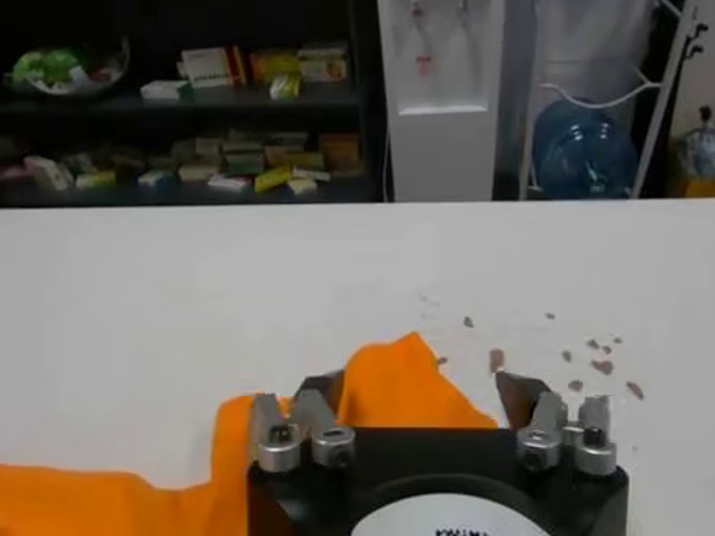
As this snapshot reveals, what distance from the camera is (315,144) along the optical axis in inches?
68.76

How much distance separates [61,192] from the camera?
5.991ft

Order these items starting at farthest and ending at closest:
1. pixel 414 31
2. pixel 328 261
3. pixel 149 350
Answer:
pixel 414 31, pixel 328 261, pixel 149 350

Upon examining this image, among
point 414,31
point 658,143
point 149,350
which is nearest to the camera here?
point 149,350

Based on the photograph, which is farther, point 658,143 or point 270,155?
point 270,155

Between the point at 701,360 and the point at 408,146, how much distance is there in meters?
1.19

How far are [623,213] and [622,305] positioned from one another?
94mm

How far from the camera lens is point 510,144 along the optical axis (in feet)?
5.42

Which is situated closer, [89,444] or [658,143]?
[89,444]

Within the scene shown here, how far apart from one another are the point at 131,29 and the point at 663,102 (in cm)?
165.0

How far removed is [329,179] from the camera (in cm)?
167.2

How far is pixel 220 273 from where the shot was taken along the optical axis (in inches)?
13.22

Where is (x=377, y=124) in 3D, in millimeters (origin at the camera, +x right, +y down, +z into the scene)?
(70, -476, 1587)

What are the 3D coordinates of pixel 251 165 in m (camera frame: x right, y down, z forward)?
(-0.371, -0.361, 1.717)

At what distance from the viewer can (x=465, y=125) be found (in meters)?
1.29

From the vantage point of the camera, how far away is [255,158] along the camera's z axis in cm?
171.3

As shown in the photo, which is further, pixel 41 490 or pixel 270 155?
pixel 270 155

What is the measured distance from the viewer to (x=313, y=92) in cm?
145.1

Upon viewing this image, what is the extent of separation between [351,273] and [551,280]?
0.13 m

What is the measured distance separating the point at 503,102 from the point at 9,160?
1843 millimetres

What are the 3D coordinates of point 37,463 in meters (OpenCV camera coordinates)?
(-0.155, 0.095, 0.244)

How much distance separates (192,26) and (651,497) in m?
1.78

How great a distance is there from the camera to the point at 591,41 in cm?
142.6
